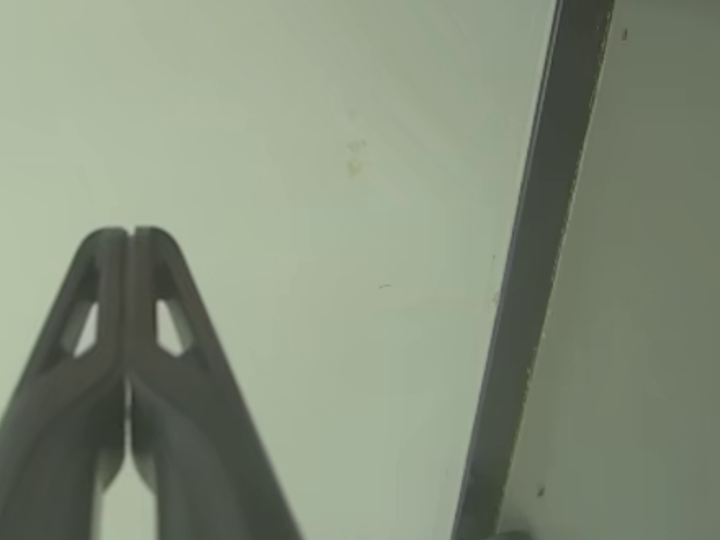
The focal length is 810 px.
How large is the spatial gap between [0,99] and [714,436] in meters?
0.61

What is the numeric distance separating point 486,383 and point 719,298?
279 mm

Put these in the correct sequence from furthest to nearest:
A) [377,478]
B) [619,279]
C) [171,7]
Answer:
[377,478]
[619,279]
[171,7]

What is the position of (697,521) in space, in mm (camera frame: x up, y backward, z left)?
(-201, -727, -264)

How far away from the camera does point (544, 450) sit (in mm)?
914

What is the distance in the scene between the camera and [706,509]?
2.358 ft

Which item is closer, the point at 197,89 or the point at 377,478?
the point at 197,89

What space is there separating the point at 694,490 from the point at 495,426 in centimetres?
24.5

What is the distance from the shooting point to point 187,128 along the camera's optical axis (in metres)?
0.63

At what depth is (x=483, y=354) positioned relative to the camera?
884mm

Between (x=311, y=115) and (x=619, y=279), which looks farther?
(x=619, y=279)

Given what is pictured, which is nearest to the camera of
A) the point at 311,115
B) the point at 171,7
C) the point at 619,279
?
the point at 171,7

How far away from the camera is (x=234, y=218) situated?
68.7cm

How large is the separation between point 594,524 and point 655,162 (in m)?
0.36

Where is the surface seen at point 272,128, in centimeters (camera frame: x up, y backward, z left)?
(11.7, -65.7, 7.2)

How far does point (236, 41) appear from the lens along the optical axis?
608 millimetres

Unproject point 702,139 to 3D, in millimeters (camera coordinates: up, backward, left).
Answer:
(100, -672, -252)

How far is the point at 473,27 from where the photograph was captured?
686 millimetres

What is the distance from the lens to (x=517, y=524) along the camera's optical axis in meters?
0.98

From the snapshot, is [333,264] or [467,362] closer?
[333,264]

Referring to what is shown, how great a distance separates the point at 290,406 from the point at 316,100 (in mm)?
320

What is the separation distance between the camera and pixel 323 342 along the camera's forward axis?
793 millimetres

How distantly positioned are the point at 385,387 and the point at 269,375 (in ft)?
0.43
